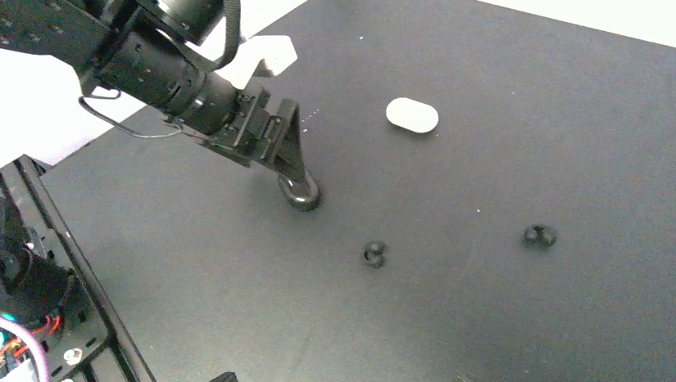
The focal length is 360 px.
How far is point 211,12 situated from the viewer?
0.839 feet

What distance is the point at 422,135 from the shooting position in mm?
449

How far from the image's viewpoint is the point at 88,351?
336 millimetres

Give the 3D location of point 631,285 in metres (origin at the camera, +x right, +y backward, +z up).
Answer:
(0.255, -0.307, -0.083)

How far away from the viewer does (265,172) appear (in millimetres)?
455

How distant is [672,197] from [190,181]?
538 mm

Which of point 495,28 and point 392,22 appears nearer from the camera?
point 495,28

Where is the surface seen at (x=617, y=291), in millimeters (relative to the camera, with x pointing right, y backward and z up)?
(243, -306, -88)

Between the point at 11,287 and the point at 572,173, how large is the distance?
1.841 ft

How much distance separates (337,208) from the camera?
0.404 meters

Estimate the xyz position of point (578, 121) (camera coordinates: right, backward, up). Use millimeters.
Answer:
(287, -424, 83)

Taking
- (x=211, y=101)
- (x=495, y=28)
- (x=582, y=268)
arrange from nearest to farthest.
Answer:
(x=211, y=101), (x=582, y=268), (x=495, y=28)

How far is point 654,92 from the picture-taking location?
432mm

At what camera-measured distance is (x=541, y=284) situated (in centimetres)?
31.9

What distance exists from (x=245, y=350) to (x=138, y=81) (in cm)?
24.5

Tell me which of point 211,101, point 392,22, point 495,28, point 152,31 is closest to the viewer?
point 152,31

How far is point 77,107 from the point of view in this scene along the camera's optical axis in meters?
0.585

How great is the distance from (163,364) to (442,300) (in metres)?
0.268

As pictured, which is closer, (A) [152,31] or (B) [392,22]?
(A) [152,31]

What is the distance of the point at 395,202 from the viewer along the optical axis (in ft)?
1.299

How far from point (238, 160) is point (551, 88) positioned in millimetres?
407

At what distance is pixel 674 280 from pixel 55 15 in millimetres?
496
